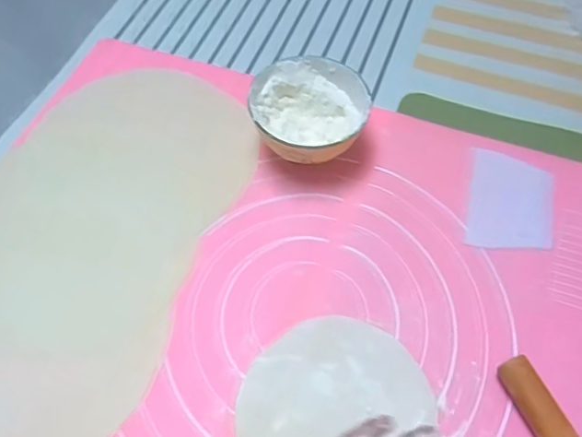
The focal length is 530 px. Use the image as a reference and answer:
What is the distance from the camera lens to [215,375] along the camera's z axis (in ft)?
1.41

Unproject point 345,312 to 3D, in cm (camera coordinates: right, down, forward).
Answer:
(4.8, 8.1, 45.7)

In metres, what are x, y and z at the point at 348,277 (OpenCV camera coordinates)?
(0.052, 0.054, 0.475)

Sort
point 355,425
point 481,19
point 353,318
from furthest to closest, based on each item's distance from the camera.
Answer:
point 481,19 > point 353,318 > point 355,425

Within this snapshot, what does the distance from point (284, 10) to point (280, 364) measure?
0.45m

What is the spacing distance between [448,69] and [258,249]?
1.107 ft

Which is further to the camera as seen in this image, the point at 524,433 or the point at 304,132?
the point at 304,132

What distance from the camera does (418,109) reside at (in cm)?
59.3

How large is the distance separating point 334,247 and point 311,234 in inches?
1.00

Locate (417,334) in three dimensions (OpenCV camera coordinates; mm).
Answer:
(108, 99, 448)

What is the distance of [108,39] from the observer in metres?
0.63

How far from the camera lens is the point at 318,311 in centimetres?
45.7

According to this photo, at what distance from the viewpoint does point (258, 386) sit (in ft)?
1.39

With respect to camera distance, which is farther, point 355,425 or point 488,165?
point 488,165

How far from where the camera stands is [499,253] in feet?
1.58

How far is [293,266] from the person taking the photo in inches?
19.03

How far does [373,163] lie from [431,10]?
0.891 feet

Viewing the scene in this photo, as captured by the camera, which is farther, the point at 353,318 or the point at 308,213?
the point at 308,213

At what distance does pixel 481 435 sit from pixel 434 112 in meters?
0.35

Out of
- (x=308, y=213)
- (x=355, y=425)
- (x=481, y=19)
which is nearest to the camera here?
(x=355, y=425)

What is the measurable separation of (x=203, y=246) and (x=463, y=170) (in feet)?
0.89

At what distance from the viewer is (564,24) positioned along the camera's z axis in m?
0.66

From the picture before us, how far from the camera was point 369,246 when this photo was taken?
49.2cm
